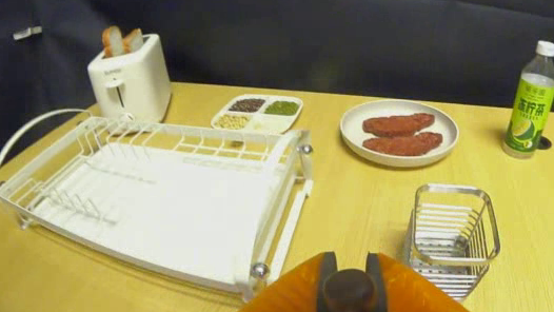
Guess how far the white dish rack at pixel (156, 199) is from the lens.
45.9 cm
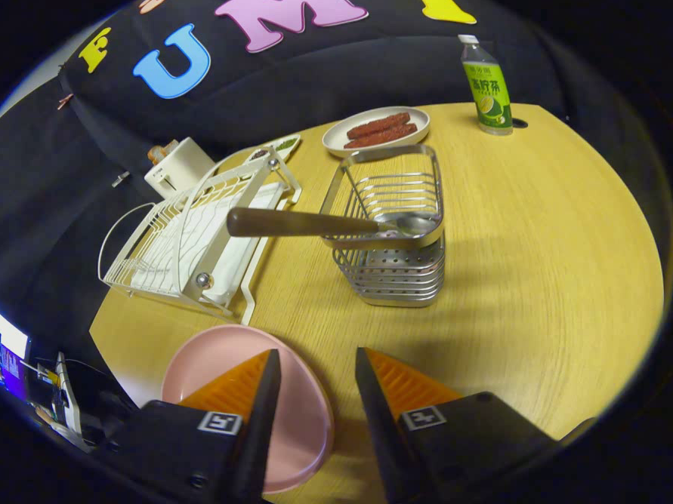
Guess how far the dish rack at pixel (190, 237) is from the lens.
43.3 cm
